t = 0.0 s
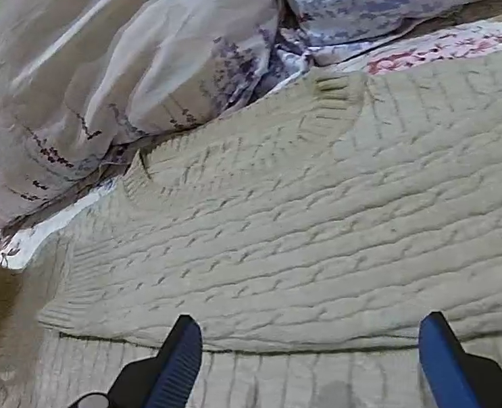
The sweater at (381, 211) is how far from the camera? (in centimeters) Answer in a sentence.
From the lens, the sweater at (381, 211) is about 18.1 cm away.
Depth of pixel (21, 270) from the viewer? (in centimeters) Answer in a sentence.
Pixel (21, 270) appears at a camera distance of 38.8 cm.
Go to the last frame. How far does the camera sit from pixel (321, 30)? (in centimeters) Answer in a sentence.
The distance from the camera to pixel (321, 30) is 28.9 cm.
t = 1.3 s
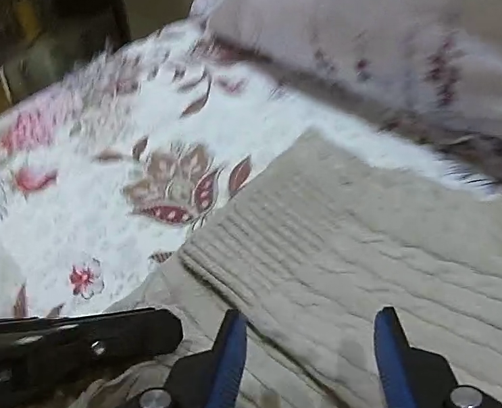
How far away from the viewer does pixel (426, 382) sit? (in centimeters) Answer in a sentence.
Pixel (426, 382) appears at a camera distance of 8.2 cm.
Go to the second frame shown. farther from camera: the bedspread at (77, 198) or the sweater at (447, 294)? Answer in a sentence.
Looking at the bedspread at (77, 198) and the sweater at (447, 294), the one further back is the bedspread.
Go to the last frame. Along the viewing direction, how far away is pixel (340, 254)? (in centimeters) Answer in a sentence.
Measured from the camera, pixel (340, 254) is 20.3 cm away.
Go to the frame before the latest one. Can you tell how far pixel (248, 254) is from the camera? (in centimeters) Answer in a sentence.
Pixel (248, 254) lies at roughly 21.5 cm from the camera.
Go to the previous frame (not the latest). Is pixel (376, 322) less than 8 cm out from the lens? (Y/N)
N.
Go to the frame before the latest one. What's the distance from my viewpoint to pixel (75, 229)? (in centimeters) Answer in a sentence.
Seen from the camera, pixel (75, 229) lies at a depth of 36.3 cm.
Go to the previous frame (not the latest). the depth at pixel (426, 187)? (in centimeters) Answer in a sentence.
The image puts pixel (426, 187) at a depth of 17.4 cm.
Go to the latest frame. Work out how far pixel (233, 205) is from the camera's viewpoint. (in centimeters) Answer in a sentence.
From the lens, pixel (233, 205) is about 23.7 cm away.
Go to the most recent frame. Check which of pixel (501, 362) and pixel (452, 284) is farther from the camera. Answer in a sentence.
Between pixel (501, 362) and pixel (452, 284), the one lying at greater depth is pixel (452, 284).
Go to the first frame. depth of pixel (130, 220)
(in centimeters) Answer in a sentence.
From the look of it, pixel (130, 220) is 31.1 cm from the camera.
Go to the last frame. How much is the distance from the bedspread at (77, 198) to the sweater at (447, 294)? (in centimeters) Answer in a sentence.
Going straight from the bedspread at (77, 198) to the sweater at (447, 294) covers 24.5 cm.
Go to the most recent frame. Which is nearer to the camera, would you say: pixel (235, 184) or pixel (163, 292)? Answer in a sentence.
Of pixel (235, 184) and pixel (163, 292), the lower depth value goes to pixel (163, 292).
